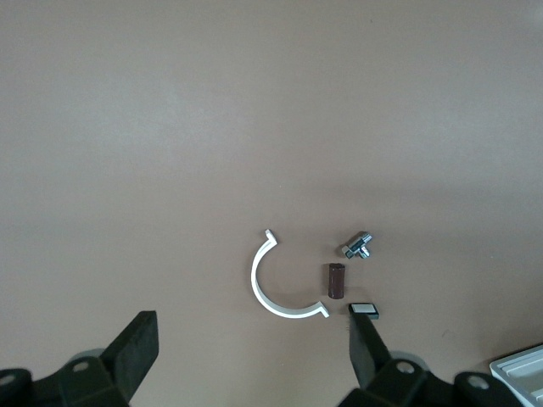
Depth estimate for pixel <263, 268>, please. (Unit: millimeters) 624 millimeters
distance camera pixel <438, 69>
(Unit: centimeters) 56.8 centimeters
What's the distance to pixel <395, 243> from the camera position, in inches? 24.4 inches
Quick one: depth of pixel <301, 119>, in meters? 0.580 meters
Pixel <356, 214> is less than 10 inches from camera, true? no
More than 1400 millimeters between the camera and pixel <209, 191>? no
